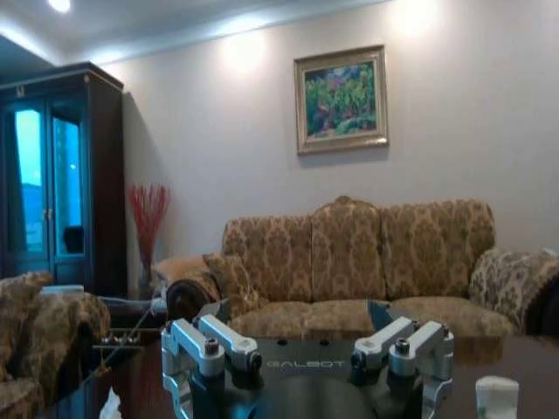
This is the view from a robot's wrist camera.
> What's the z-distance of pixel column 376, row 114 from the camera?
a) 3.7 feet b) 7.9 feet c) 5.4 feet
b
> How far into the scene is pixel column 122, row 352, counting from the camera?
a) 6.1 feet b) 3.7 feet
a
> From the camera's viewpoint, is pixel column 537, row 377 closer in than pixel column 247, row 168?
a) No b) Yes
b
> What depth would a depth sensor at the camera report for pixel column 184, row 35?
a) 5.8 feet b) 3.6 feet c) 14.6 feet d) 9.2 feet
d
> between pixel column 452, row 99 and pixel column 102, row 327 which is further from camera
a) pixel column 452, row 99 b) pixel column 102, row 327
a
